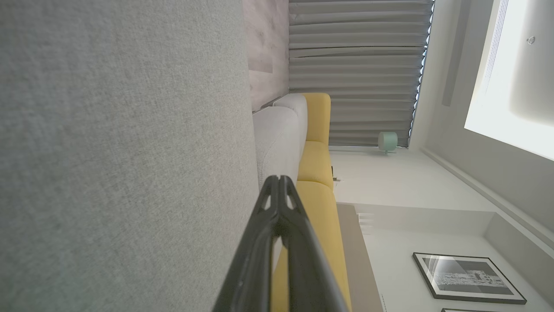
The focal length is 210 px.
Depth reading at the spot at <199, 264>? (in m) Tell me briefly. -> Along the camera's viewing axis, the spot at <199, 264> is 0.20 m out.
Depth reading at the spot at <72, 208>? (in m) Tell me briefly. -> Along the camera's viewing axis, the spot at <72, 208> is 0.09 m out.
Depth reading at the spot at <368, 161>? (in m) Tell me briefly. -> Along the camera's viewing axis, the spot at <368, 161> is 2.97 m out.
Depth reading at the spot at <443, 171>? (in m) Tell me briefly. -> Along the camera's viewing axis, the spot at <443, 171> is 2.61 m out.
Depth reading at the spot at <442, 251>? (in m) Tell me briefly. -> Along the camera's viewing axis, the spot at <442, 251> is 1.70 m out.
Depth reading at the spot at <278, 61>? (in m) Tell me briefly. -> Along the camera's viewing axis, the spot at <278, 61> is 2.42 m out.
How far is the spot at <487, 93> from me, looking through this camera? (in m) Tell me briefly. -> The camera sees the spot at <487, 93> at a depth of 2.20 m.
In three-dimensional space, how far apart are the spot at <442, 251> and the spot at <199, 264>? (in m) Tell me briefly. -> The 3D distance between the spot at <442, 251> and the spot at <199, 264> comes to 2.18 m.
